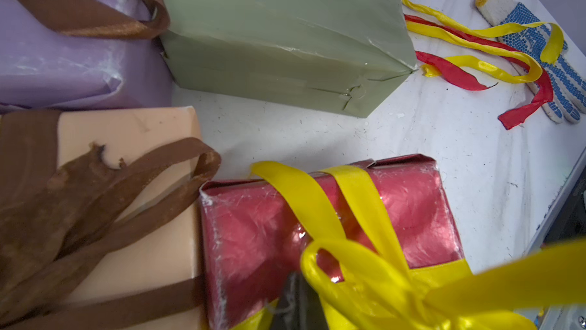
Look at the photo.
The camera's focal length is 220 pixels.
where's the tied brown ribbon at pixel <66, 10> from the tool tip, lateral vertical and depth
9.8 cm to the left, 9.9 cm up and 4.5 cm forward
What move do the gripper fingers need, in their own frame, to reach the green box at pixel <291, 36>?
0.7 cm to the left, 9.1 cm up and 9.5 cm forward
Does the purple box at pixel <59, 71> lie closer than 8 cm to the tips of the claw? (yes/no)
no
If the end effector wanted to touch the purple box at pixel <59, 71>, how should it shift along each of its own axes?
10.1 cm to the left, 7.8 cm up and 3.5 cm forward
